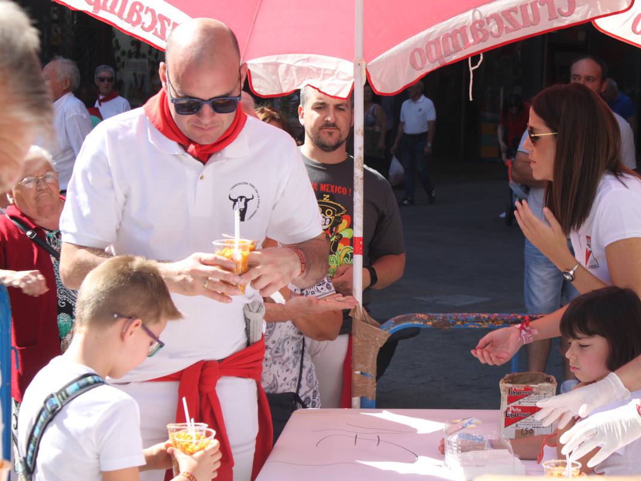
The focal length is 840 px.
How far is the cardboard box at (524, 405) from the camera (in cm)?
303.5
